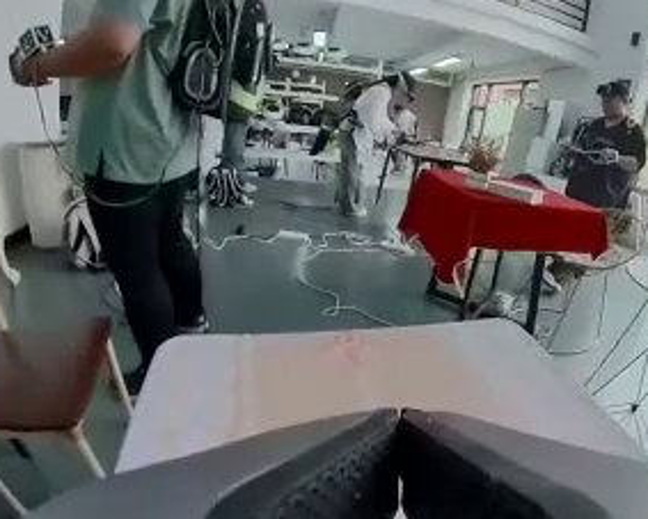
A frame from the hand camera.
Estimate the distance between the camera and the point at (378, 92).
about 276 centimeters
the point at (534, 85) or the point at (411, 60) nearer to camera
the point at (534, 85)
Find the depth of the point at (154, 1).
about 73 centimeters
how far away is the point at (534, 85) from the point at (378, 92)
about 396 centimeters
Roughly how far is the point at (241, 286) from the point at (411, 60) in the actual scene?
about 560 centimeters
Quick one: the point at (360, 188) or the point at (241, 286), which is farther out from the camera?
the point at (360, 188)
What is the depth value of the point at (374, 282)?
about 209 centimeters
What is the distance between the point at (360, 188) and the point at (374, 282), measured point to point?
about 136 centimeters
